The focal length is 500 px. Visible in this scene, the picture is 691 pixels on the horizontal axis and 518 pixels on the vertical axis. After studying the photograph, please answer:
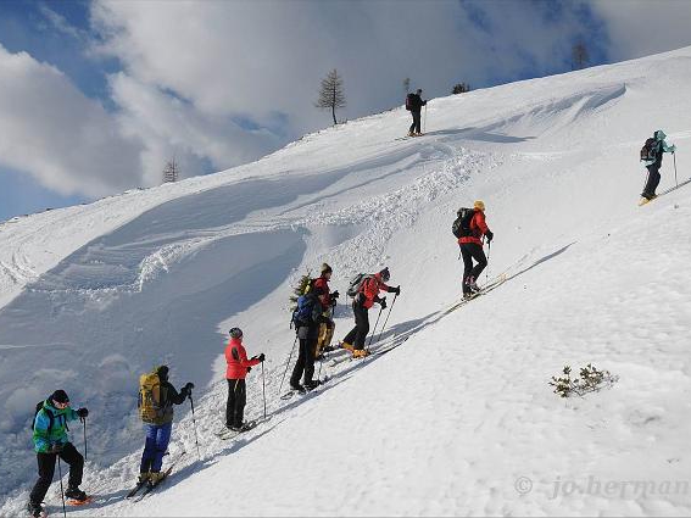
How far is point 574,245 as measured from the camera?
1234 cm

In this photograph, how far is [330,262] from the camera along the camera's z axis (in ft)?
58.2

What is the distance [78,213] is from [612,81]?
97.6 feet

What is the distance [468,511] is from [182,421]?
895cm

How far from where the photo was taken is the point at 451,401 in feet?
22.0

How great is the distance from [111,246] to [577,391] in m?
15.0

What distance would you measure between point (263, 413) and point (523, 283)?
6.43 m

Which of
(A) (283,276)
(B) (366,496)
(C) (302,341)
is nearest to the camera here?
(B) (366,496)

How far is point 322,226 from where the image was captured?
19081mm

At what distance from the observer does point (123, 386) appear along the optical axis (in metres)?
12.5

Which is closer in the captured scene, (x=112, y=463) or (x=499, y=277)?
(x=112, y=463)

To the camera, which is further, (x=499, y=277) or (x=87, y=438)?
(x=499, y=277)

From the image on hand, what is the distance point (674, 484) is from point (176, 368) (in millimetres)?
12026

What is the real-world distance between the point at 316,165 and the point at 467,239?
1253cm

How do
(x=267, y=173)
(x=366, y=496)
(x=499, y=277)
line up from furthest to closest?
1. (x=267, y=173)
2. (x=499, y=277)
3. (x=366, y=496)

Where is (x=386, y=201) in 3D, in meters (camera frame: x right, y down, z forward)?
(1.72, -2.39, 20.72)

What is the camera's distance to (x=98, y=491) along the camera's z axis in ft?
32.0

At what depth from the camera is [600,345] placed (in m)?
6.55

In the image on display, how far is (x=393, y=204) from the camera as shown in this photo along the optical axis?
20.6 m

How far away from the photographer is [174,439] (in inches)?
440

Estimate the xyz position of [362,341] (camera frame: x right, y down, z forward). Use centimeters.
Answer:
(41, 202, 1213)

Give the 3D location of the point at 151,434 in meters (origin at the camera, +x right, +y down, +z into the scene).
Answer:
(-3.76, 3.40, 9.57)

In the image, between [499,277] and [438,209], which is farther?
[438,209]
